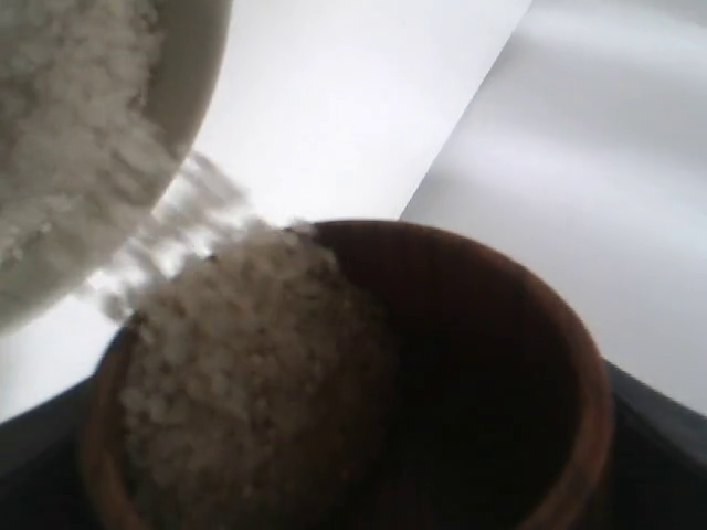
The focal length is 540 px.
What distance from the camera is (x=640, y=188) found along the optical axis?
0.449 m

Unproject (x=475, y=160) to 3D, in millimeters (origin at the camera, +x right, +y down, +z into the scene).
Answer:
(111, -75, 494)

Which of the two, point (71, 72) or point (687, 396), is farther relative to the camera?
point (687, 396)

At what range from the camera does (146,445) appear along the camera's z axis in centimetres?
8.3

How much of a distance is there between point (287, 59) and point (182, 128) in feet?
0.402

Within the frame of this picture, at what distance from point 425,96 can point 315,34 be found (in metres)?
0.171

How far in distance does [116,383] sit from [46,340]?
131 mm

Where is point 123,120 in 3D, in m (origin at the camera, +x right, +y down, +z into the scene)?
(-0.049, -0.026, 0.118)

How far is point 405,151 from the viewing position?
41.7 cm

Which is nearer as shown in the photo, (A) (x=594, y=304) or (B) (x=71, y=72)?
(B) (x=71, y=72)

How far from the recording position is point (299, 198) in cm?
30.3

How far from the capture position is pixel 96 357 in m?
0.217

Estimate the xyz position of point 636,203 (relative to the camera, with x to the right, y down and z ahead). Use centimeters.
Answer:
(23.1, -3.2, 44.7)

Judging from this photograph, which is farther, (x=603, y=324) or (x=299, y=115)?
(x=603, y=324)

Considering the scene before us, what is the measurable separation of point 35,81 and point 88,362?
0.147 m

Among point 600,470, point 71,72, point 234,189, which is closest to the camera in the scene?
point 600,470

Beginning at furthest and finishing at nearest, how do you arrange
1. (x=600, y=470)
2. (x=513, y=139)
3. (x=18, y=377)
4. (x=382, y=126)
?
(x=513, y=139), (x=382, y=126), (x=18, y=377), (x=600, y=470)

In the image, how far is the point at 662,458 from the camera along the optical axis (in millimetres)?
69

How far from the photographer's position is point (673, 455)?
6.7cm

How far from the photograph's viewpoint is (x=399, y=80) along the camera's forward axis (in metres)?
0.344

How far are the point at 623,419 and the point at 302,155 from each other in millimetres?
228

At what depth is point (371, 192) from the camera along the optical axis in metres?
0.396

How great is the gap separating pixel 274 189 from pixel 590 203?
299 millimetres
